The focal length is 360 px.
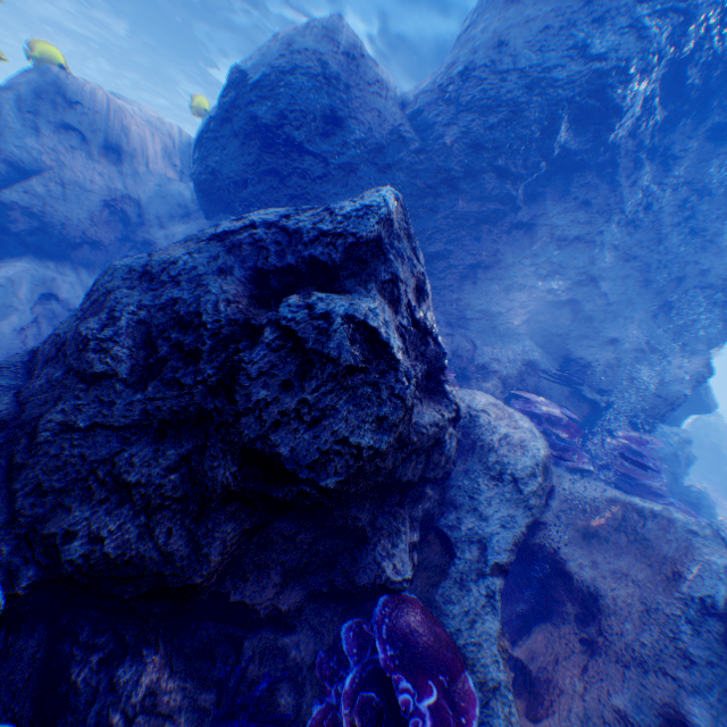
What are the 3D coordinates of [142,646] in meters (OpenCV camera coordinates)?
(-1.50, 1.92, 2.47)

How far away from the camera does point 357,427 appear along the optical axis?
212cm

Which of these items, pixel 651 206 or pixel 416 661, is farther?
pixel 651 206

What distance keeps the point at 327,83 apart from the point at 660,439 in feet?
38.8

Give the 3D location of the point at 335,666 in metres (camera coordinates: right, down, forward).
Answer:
(-0.23, 2.55, 3.06)

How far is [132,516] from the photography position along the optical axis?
1.99 m

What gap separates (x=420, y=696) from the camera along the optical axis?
2.39 meters

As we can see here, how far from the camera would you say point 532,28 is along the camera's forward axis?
6293 millimetres

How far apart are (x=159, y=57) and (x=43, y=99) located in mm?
20560

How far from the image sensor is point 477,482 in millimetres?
4305

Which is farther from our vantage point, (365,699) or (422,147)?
(422,147)

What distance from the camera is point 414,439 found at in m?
2.68

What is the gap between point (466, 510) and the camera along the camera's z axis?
4.07 m

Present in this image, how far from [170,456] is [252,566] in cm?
115

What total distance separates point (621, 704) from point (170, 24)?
26.7 m

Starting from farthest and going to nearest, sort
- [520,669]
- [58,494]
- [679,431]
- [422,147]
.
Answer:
1. [679,431]
2. [422,147]
3. [520,669]
4. [58,494]

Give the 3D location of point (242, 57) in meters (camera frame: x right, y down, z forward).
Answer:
(-6.11, -15.45, 18.34)

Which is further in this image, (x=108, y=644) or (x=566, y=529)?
(x=566, y=529)

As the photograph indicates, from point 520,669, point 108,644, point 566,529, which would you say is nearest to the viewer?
point 108,644

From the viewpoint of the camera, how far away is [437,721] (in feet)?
7.47

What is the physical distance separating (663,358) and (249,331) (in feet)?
31.3

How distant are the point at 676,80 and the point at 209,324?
9495 mm

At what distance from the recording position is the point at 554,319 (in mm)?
7887
